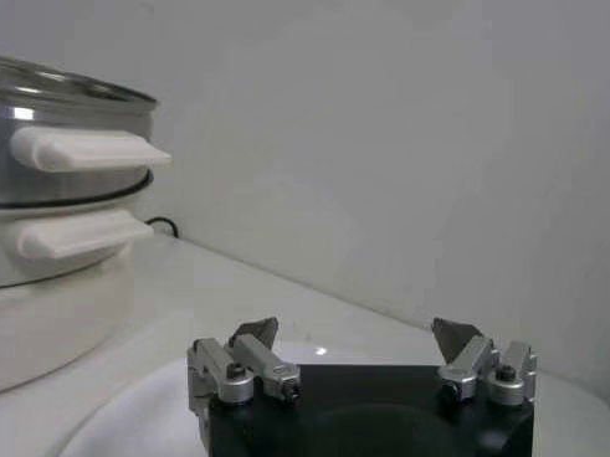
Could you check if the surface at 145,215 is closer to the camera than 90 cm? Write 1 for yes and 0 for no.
1

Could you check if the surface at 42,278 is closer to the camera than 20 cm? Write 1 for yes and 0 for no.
0

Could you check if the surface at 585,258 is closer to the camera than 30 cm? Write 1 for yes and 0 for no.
0

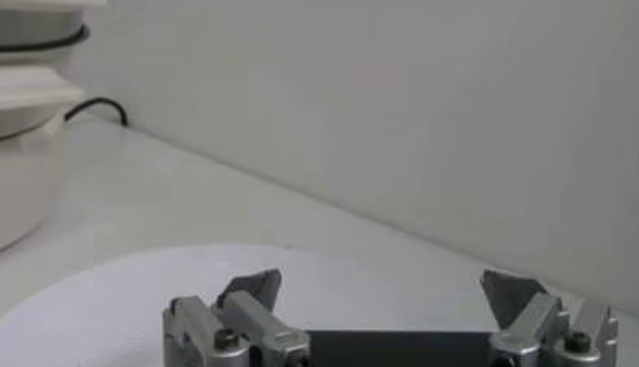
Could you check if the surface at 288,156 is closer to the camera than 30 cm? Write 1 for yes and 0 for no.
0

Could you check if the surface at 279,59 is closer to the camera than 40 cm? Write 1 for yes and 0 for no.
0

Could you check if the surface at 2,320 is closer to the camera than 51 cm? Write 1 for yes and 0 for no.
1

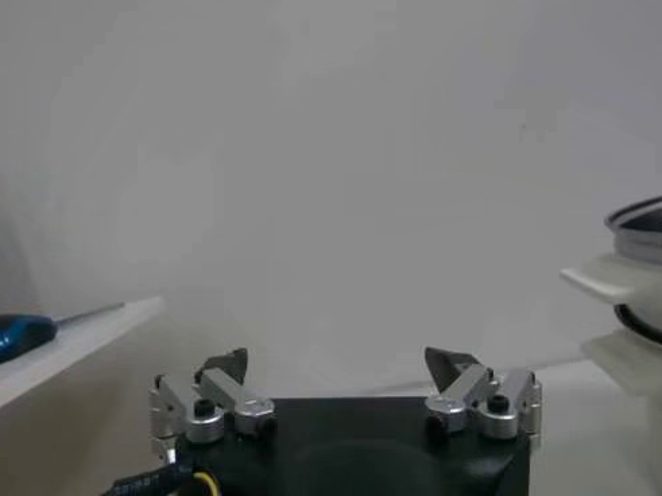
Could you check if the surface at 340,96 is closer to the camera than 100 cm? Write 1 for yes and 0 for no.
1

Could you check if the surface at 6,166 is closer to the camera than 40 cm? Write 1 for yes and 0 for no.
0

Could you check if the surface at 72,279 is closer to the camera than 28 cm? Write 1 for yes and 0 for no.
0

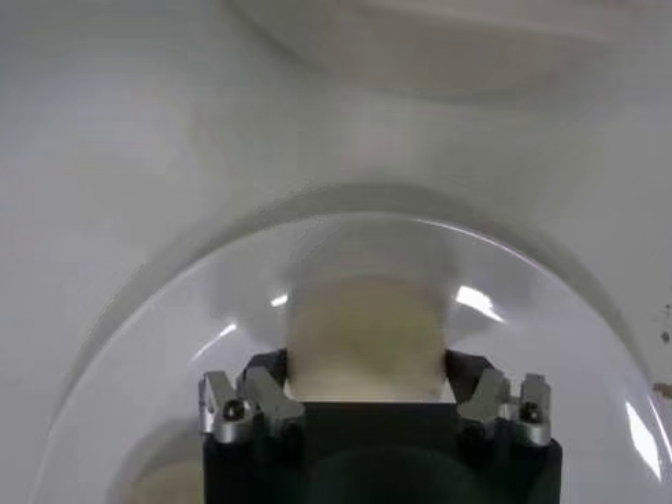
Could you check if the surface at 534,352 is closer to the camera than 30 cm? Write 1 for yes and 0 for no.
1

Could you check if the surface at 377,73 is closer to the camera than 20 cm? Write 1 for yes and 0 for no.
0

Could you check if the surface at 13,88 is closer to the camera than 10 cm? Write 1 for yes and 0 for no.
0

